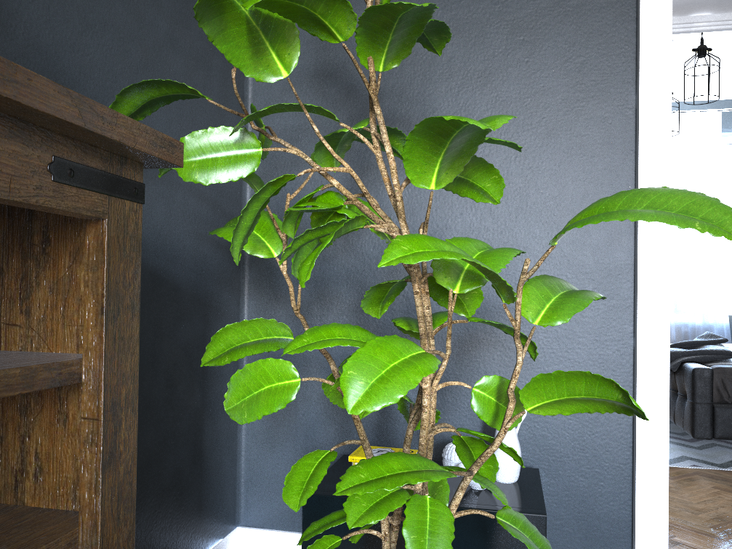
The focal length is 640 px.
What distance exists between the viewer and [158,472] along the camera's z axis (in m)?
1.82

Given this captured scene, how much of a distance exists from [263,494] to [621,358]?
1.34 metres

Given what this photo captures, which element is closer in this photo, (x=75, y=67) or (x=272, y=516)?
(x=75, y=67)

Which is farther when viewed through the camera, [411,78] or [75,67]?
[411,78]

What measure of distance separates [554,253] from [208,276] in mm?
1150

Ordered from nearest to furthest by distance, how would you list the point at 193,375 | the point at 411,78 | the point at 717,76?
1. the point at 193,375
2. the point at 411,78
3. the point at 717,76

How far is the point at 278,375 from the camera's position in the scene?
1244mm

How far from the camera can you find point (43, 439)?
959 millimetres

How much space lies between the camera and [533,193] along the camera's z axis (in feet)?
7.14

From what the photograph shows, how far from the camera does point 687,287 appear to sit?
246 inches

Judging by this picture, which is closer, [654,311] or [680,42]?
[654,311]

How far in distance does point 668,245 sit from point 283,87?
4.72 ft

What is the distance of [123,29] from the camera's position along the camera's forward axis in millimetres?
1647

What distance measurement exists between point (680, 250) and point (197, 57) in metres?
5.58

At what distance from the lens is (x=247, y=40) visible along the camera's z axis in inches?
42.6

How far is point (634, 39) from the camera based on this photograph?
6.97ft

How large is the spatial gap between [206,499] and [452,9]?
1864mm

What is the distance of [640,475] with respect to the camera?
6.69ft

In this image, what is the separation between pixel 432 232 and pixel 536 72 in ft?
2.09

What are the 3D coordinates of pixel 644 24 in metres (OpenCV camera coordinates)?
(0.89, -0.80, 2.08)

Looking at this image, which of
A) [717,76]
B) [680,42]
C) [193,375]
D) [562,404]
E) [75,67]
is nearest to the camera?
[562,404]

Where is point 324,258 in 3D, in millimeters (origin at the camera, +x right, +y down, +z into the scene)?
(-150, -56, 2327)

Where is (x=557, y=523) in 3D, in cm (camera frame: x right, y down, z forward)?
(63, 82, 212)
